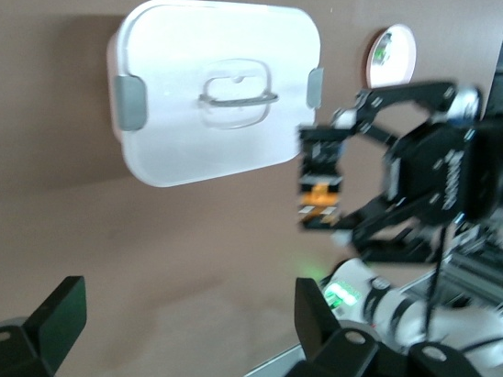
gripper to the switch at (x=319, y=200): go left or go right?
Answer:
right
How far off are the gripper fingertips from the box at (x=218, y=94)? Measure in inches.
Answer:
14.0 inches
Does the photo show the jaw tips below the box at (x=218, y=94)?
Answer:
yes
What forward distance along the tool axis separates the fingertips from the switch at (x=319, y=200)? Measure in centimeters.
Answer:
15.3 centimeters
